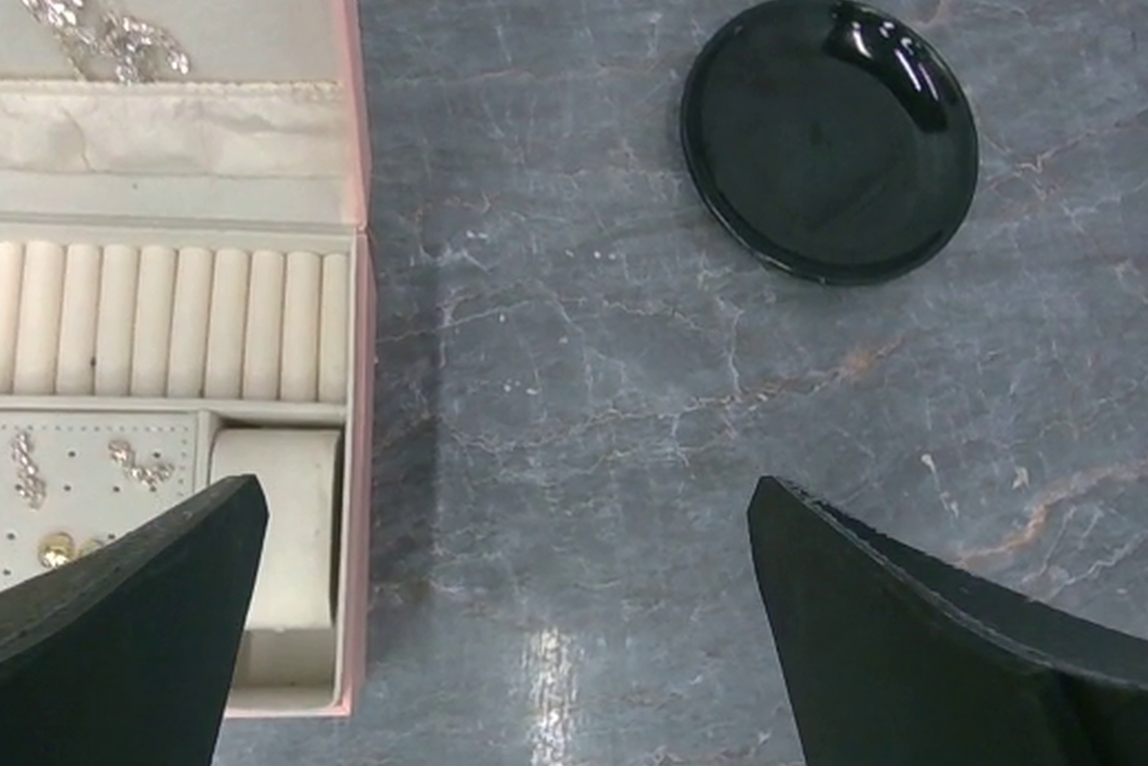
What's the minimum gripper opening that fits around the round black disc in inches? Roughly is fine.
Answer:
6 inches
